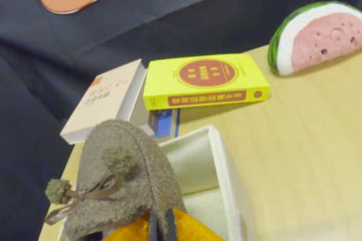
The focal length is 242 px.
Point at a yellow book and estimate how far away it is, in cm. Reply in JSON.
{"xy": [205, 80], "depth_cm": 51.6}
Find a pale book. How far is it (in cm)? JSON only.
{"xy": [104, 101], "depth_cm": 58.6}
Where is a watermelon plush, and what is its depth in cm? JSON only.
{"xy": [323, 37], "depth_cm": 44.7}
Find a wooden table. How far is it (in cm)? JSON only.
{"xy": [360, 168], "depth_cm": 26.6}
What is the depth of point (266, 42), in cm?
78.5
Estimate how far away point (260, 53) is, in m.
0.69
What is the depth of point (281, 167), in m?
0.34
